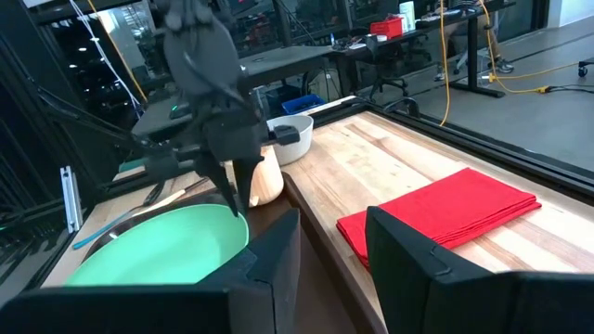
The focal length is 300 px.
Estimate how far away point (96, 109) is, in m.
3.444
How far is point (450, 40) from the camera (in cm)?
325.6
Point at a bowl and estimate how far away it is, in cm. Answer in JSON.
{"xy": [290, 152], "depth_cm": 62.5}
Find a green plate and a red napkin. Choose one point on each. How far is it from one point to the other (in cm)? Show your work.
Green plate: at (172, 250), depth ≈ 46.3 cm
Red napkin: at (467, 203), depth ≈ 38.4 cm
Gap in the image plane ≈ 42.1 cm
Depth gap = 46.3 − 38.4 = 7.9 cm
Straight-line distance = √(gap in the image plane² + depth gap²) = √(42.1² + 7.9²) = 42.8 cm
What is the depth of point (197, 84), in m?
0.269
